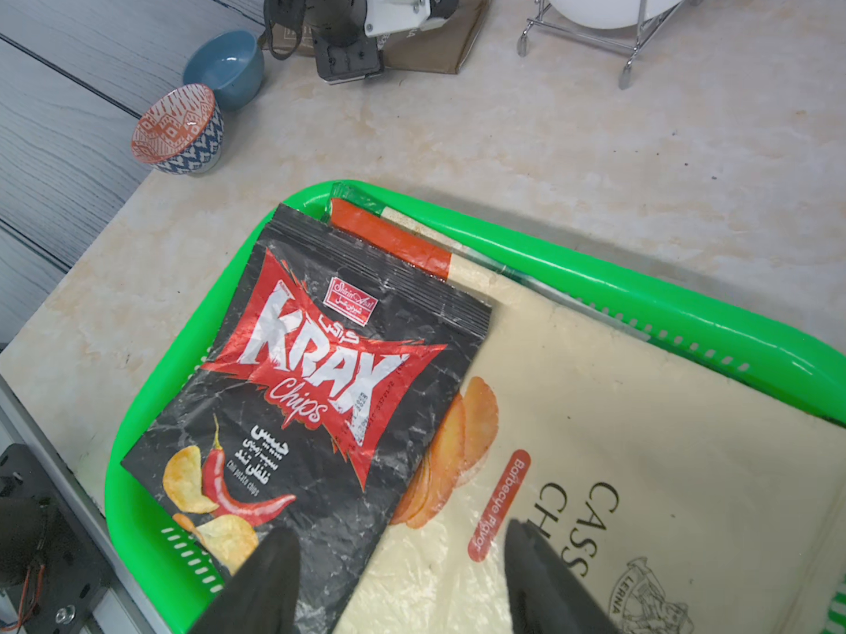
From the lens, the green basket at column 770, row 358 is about 176 mm away.
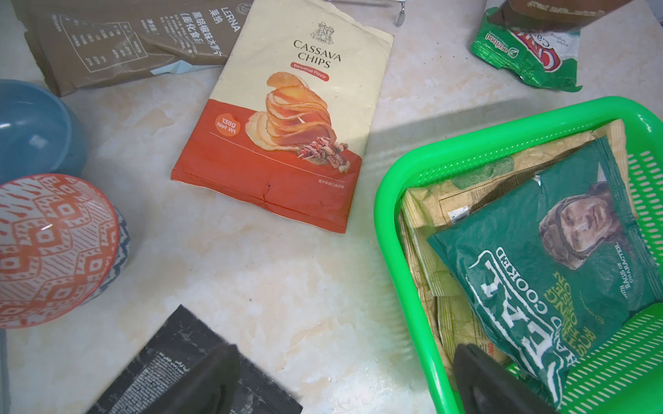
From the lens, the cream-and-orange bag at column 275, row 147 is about 268 mm away.
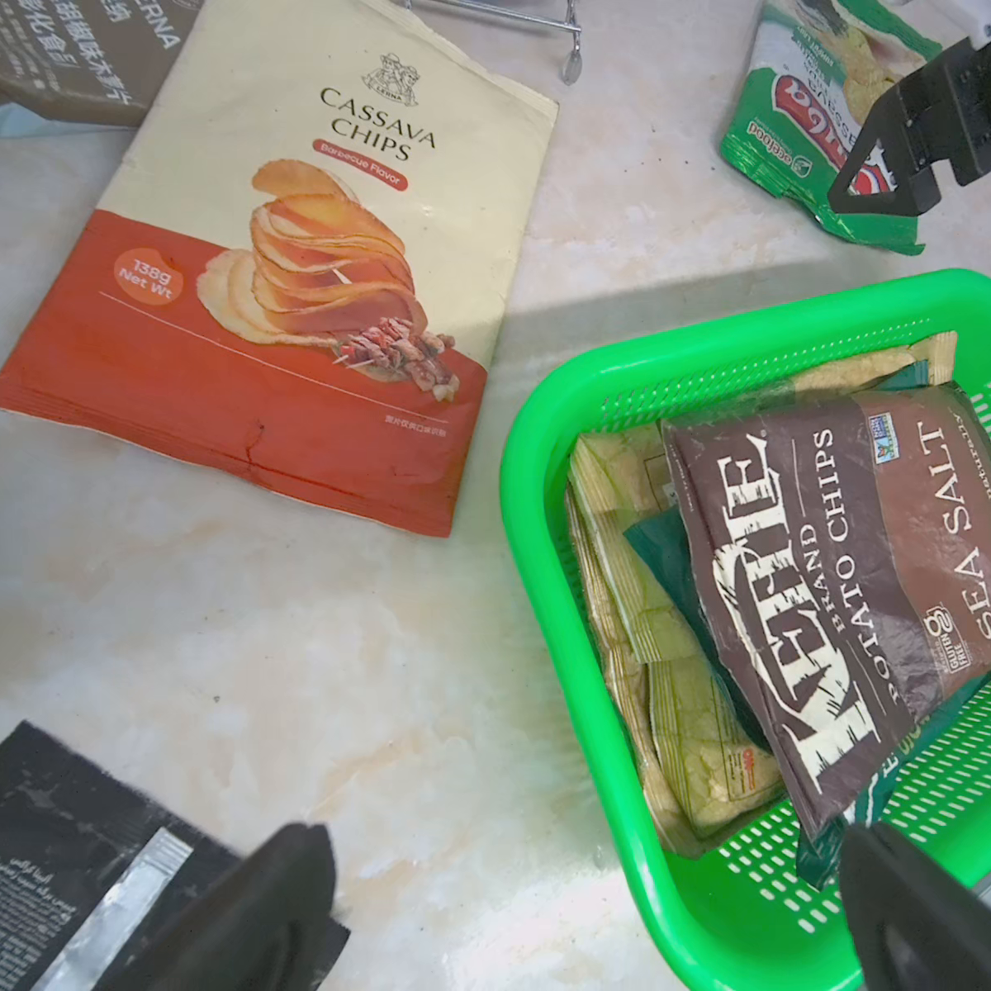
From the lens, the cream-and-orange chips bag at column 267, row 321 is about 270 mm away.
